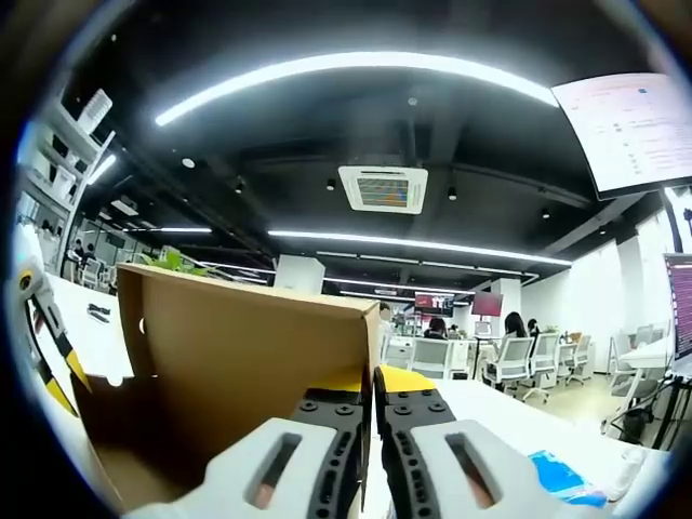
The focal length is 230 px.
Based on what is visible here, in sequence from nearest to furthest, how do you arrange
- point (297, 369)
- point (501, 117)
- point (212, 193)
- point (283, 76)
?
point (297, 369) → point (283, 76) → point (501, 117) → point (212, 193)

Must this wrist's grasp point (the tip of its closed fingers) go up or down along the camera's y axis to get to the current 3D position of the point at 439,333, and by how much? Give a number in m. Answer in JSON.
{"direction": "down", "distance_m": 0.797}

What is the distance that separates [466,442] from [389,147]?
2.434 metres

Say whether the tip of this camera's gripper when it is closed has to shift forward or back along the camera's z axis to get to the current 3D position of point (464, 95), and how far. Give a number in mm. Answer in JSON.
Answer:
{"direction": "forward", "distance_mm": 1275}

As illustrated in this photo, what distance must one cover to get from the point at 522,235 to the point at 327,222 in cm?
333.4

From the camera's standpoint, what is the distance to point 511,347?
208.2cm

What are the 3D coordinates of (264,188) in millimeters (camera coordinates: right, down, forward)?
(-1428, -1070, 2931)

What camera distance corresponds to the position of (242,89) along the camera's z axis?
4.629ft

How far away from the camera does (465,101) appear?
1.448 metres

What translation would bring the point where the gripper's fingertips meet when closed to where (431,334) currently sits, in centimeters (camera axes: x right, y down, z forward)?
(79.3, 78.9, 238.7)

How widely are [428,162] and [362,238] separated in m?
1.984

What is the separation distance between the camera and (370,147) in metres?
2.158

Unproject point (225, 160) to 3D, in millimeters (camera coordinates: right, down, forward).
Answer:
(-1810, -1343, 2358)

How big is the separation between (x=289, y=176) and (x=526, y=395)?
14.700 ft

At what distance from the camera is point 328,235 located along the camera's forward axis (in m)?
3.955

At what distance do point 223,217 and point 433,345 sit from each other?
419.8 centimetres

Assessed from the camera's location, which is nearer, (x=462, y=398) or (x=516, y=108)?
(x=462, y=398)

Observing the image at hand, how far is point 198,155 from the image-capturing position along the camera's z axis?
2.204 meters

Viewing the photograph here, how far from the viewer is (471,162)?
6.911 feet

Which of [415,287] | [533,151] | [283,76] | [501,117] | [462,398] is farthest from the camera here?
[415,287]

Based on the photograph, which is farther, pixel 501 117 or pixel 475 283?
pixel 475 283

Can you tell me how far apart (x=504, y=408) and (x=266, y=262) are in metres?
5.567

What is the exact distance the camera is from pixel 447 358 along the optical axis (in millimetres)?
2262

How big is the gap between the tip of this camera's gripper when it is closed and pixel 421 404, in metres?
0.059

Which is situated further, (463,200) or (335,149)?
(463,200)

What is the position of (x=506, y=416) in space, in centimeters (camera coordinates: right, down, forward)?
(36.7, 39.6, 39.8)

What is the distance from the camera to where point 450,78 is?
1.280m
